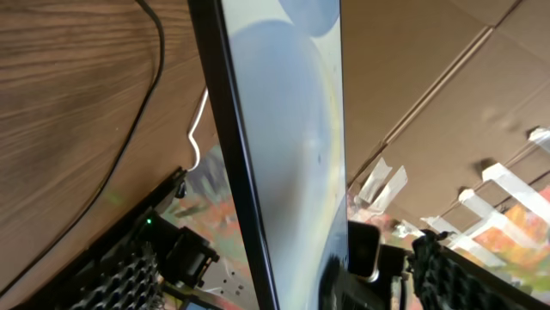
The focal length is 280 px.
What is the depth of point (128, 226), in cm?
45.9
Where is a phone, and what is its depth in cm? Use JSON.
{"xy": [363, 232], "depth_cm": 23.2}
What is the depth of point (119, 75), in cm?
26.7
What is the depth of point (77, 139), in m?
0.265
